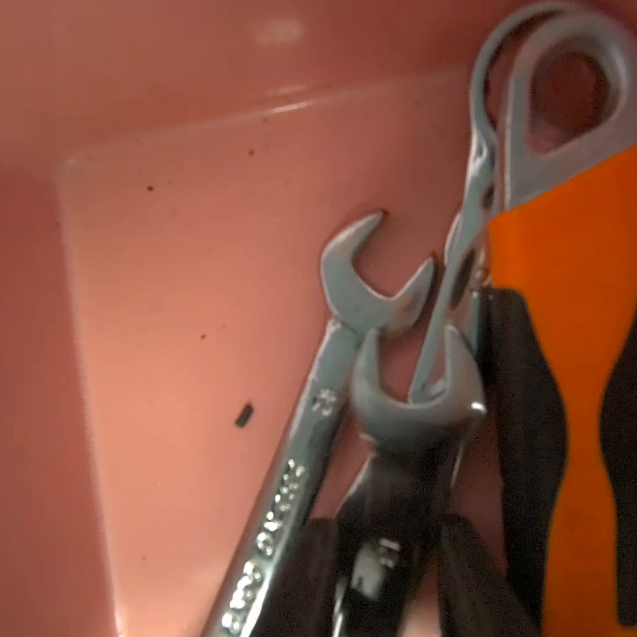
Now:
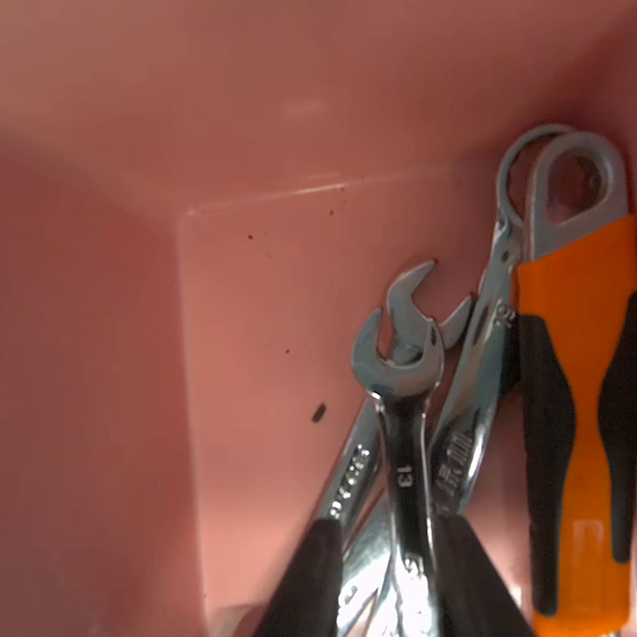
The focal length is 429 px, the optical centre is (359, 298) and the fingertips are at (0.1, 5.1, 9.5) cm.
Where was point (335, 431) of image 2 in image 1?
[264, 439]
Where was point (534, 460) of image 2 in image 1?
[511, 490]
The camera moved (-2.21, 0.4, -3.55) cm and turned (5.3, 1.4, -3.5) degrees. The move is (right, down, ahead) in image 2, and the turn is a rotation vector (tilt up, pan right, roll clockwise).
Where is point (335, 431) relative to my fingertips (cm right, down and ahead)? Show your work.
In image 1: (264, 439)
Lens distortion: small
With the camera's turn undone = (264, 439) rotated by (-5.3, -1.4, 3.5) degrees = (239, 479)
Disparity in x = 239 − 335 = -96 px
Pixels from centre = 239 − 359 = -120 px
Depth = (focal length × move right − pixels from centre × move ahead) / disparity = (429 × (-2.21) − (-120) × (-3.55)) / (-96) = (-948.09 − 426) / (-96) = -1374.09 / (-96) = 14.3 cm
Right of the camera ≈ -0.8 cm
Down from the camera ≈ 4.1 cm
From the fingertips = (right, down, depth) − fingertips = (-0.8, 4.1, 14.3) − (0.1, 5.1, 9.5) = (-0.9, -1.0, 4.8) cm
Between the fingers? no
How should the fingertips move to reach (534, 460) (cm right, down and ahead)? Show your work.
In image 1: (511, 490)
Lens distortion: small
With the camera's turn undone = (511, 490) rotated by (-5.3, -1.4, 3.5) degrees = (493, 547)
Disparity in y = 547 − 460 = 87 px
Pixels from centre = 547 − 298 = 249 px
Depth = (focal length × move down − pixels from centre × move ahead) / disparity = (429 × 0.4 − 249 × (-3.55)) / 87 = (171.6 − (-883.95)) / 87 = 1055.55 / 87 = 12.1 cm
Right of the camera ≈ 5.0 cm
Down from the camera ≈ 4.3 cm
From the fingertips = (right, down, depth) − fingertips = (5.0, 4.3, 12.1) − (0.1, 5.1, 9.5) = (4.9, -0.8, 2.6) cm
Between the fingers? no
